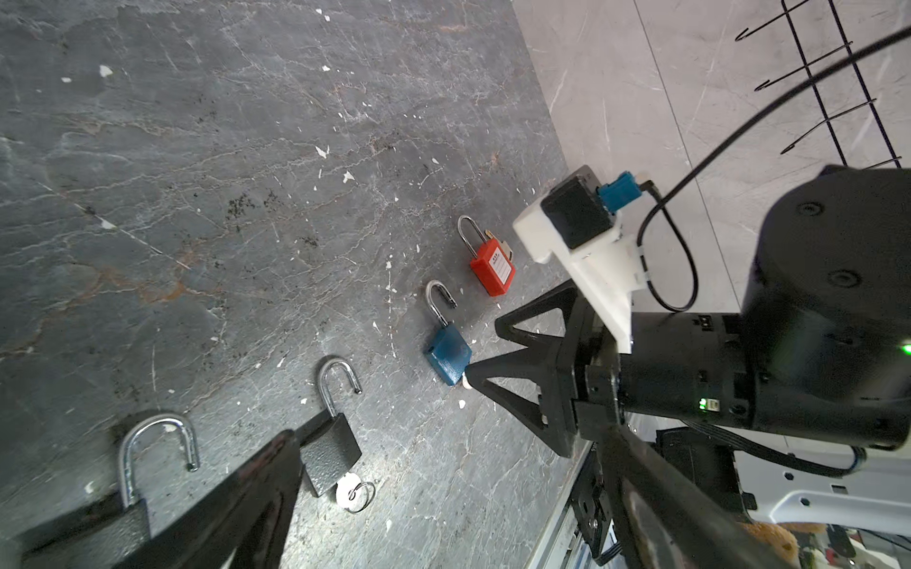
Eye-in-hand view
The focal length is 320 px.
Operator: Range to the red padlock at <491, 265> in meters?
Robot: In this image, the depth of the red padlock at <491, 265> is roughly 0.329 metres.
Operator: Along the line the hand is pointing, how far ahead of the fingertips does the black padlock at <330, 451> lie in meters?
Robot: Looking down the gripper's axis, the fingertips are behind the black padlock at <330, 451> by 0.060 metres.
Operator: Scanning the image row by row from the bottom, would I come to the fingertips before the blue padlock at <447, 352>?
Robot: Yes.
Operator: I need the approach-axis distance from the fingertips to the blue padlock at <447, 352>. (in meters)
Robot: Moving straight along its axis, the tool tip reaches the level of the blue padlock at <447, 352> after 0.147 metres.
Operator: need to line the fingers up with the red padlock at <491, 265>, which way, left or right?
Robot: The lateral correction needed for the red padlock at <491, 265> is to the right.
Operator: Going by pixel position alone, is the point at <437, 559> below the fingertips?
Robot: Yes.
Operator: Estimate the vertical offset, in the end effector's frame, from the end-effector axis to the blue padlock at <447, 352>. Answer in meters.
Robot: The up/down move of the end effector in its own frame that lines it up with the blue padlock at <447, 352> is 0.088 metres down.
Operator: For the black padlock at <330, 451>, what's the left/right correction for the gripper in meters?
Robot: The left-right offset of the black padlock at <330, 451> with respect to the end effector is 0.071 metres left.
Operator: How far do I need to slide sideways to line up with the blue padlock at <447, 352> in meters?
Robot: The horizontal offset in the image from the tool tip to the blue padlock at <447, 352> is 0.003 metres left.
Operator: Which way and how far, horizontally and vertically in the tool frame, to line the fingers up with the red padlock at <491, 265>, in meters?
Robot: To line the gripper up with the red padlock at <491, 265> in its own frame, it should move 0.042 metres right and 0.056 metres down.
